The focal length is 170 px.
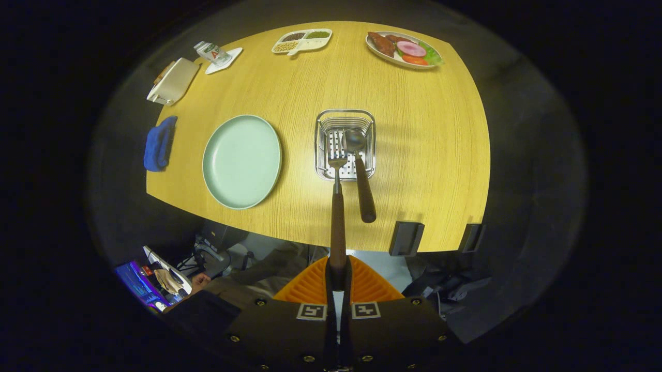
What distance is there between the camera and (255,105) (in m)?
0.31

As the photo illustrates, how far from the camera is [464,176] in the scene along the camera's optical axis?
28.1cm

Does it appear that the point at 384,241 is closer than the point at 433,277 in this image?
Yes

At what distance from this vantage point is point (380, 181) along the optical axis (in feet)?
0.99

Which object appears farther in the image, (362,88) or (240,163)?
(240,163)

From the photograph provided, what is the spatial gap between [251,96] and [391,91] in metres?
0.32

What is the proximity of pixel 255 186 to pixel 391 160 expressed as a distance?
0.28m

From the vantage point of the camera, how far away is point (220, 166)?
325 mm

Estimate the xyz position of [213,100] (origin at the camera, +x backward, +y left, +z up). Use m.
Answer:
(-0.315, 0.347, 0.303)

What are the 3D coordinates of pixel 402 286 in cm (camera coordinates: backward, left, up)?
(-110.4, -54.9, -87.8)

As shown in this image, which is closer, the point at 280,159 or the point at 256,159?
the point at 280,159

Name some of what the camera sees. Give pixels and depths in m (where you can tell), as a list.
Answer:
- white coaster (234, 55)
- fork (337, 206)
- pale green plate (241, 161): 0.323 m
- wire cutlery holder (345, 144)
- spoon (360, 171)
- white divided dish (302, 41)

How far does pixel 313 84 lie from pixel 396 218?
366mm

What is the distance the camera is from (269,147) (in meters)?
0.31

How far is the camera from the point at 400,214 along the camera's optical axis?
30.2cm

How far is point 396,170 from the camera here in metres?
0.30

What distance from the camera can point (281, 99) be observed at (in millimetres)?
306

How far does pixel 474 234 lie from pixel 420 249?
14.1cm
